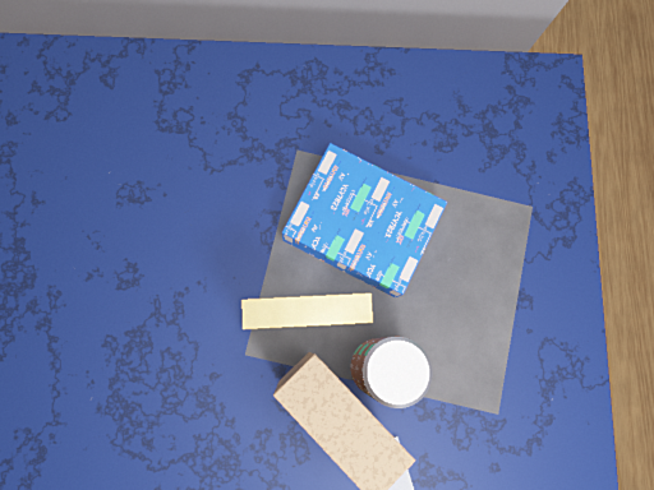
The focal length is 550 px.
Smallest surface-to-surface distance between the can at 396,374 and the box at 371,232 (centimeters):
4.9
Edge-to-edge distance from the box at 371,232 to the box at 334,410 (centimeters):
10.1
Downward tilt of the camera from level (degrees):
79
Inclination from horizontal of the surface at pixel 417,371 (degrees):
0
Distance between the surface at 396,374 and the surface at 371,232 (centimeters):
16.7
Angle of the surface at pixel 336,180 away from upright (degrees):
90
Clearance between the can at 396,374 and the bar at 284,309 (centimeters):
1.9
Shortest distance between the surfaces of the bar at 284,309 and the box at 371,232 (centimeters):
1.0
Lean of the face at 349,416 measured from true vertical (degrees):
90
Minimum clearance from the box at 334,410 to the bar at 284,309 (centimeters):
2.9
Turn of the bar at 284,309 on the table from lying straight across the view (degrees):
3
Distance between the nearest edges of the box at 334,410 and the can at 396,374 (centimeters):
1.2
